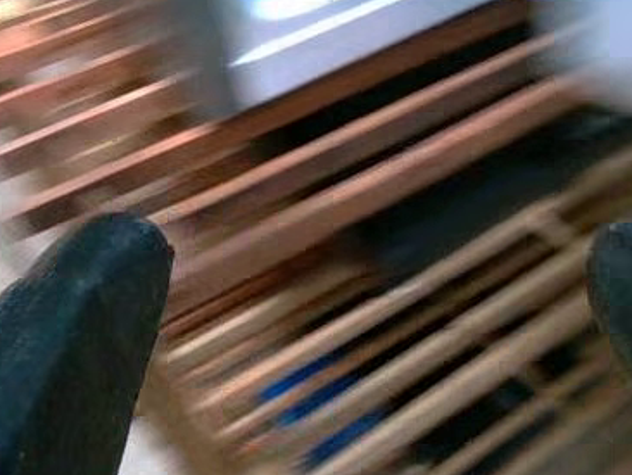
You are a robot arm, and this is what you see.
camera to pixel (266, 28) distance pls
It's 0.282 metres away.
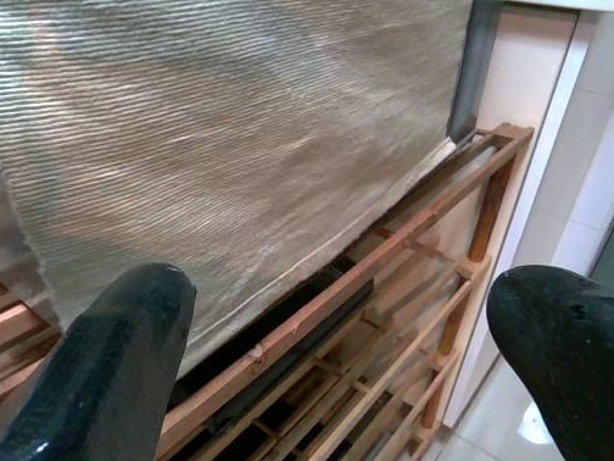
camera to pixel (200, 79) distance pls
It's 0.175 metres away.
